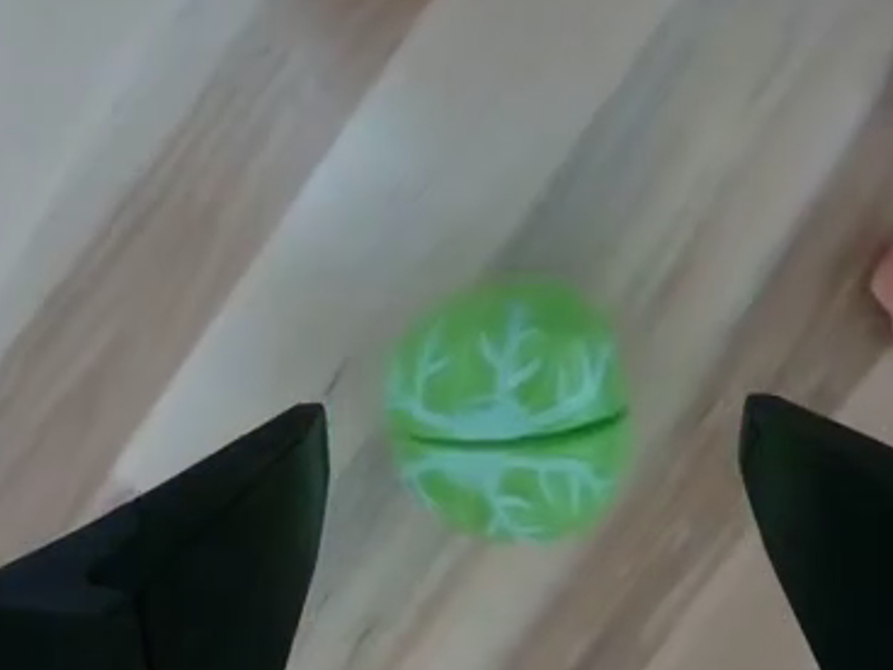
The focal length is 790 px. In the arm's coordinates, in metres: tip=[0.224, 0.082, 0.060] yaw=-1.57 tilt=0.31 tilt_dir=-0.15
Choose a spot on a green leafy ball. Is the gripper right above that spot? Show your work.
Green leafy ball: pixel (505, 443)
Where the gripper would land: (505, 393)
Offset right in the picture ≈ 0.000 m
Offset up in the picture ≈ -0.009 m
Picture right, in the arm's axes = (cos(yaw), sin(yaw)) = (cos(-1.57), sin(-1.57)) = (0.001, -1.000)
Picture up, in the arm's axes = (-sin(yaw), cos(yaw)) = (1.000, 0.001)
Move = offset right × picture right + offset up × picture up = 0.000 × (0.001, -1.000) + (-0.009) × (1.000, 0.001) = (-0.009, 0.000) m
Target = tip + move = (0.224, 0.082) + (-0.009, 0.000) = (0.215, 0.082) m
Length of the move = √((-0.009)² + 0.000²) = 0.009 m
Lined up (within 0.02 m)? 0.009 < 0.02, so yes
